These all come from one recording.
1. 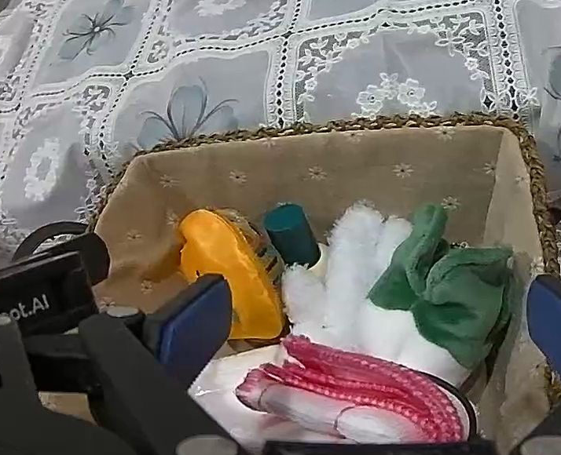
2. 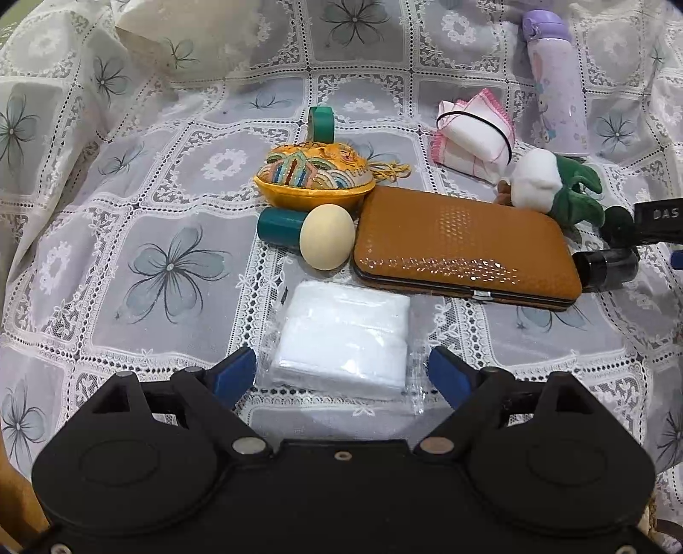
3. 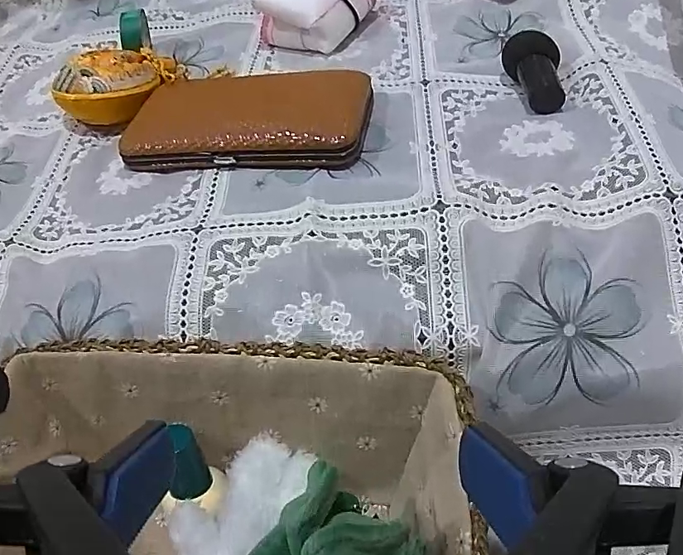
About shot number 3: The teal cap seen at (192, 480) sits 11 inches from the camera.
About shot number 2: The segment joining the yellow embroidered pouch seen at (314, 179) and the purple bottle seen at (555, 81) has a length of 12 inches.
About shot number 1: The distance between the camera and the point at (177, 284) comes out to 14 inches.
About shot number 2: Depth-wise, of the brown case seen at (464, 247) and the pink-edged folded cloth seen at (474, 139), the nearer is the brown case.
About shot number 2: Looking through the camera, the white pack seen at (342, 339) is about 5 inches away.
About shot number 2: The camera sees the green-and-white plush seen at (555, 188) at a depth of 8 inches.
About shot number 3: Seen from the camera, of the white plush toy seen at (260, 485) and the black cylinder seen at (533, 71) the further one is the black cylinder.
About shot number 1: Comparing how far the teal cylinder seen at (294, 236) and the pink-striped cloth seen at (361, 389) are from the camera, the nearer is the pink-striped cloth.
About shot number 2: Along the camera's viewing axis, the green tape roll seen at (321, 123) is 9 inches out.
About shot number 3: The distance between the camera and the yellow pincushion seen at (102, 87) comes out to 15 inches.
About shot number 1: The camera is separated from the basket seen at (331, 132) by 12 inches.
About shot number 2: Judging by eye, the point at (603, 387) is 5 inches from the camera.
